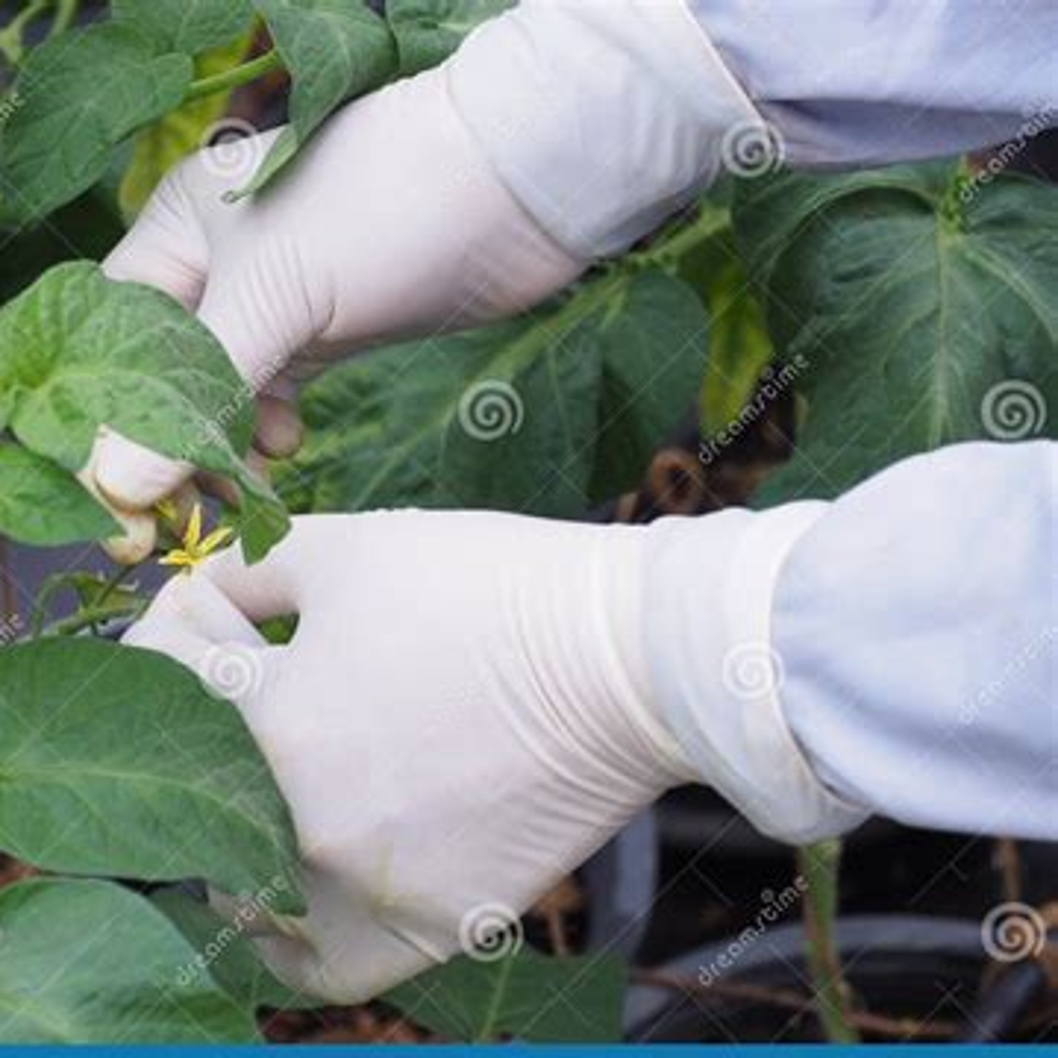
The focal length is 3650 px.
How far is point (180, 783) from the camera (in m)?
0.84
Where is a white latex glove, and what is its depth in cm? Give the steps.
Pixel: (486, 709)
Edge pixels: (268, 756), (768, 650)
Span in the image = √((768 - 268)² + (756 - 650)²) = 511 px
True span ≈ 13.0 cm
Depth = focal length · true span / span in the image = 3650 · 13.0 / 511 = 92.9 cm
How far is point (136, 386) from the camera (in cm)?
80.8
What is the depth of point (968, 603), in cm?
87.1
